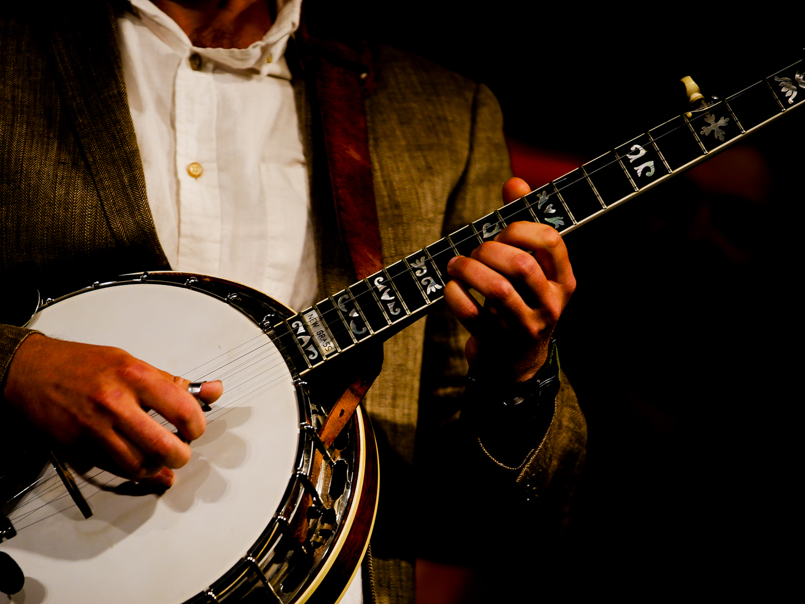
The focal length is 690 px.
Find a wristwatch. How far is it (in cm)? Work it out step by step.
Location: (522, 390)
Edges: (477, 399), (558, 377)
Span in the image = √((558 - 477)² + (399 - 377)²) = 84 px
True span ≈ 6.3 cm
Depth = focal length × true span / span in the image = 690 × 6.3 / 84 = 51.8 cm
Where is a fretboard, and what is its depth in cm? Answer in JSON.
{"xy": [607, 181], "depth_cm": 46.6}
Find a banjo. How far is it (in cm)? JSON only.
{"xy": [265, 441], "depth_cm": 42.8}
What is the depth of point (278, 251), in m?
0.603
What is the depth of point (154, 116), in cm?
58.3
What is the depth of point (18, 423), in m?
0.429
